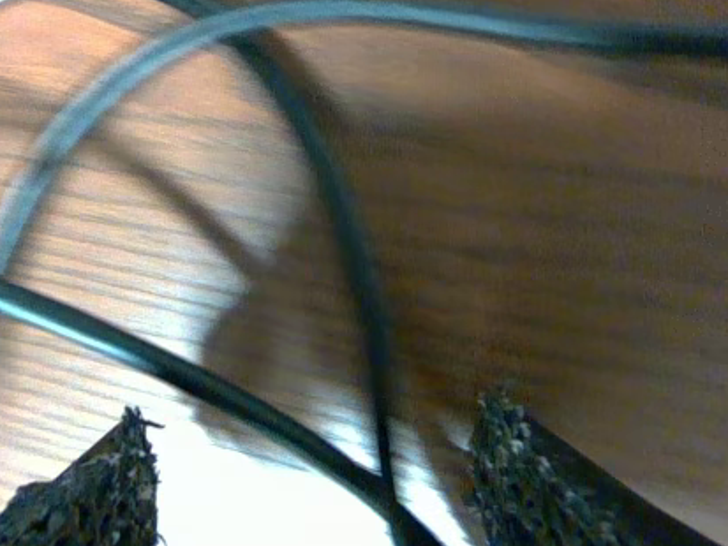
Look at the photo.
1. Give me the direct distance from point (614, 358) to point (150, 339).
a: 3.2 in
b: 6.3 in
a
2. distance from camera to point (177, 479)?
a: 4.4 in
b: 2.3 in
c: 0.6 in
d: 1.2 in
a
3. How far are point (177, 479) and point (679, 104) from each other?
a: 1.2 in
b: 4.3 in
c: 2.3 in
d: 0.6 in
b
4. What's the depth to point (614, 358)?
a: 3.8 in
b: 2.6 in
a
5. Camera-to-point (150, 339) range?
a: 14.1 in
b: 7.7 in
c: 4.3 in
c
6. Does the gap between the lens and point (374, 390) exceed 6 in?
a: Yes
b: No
b
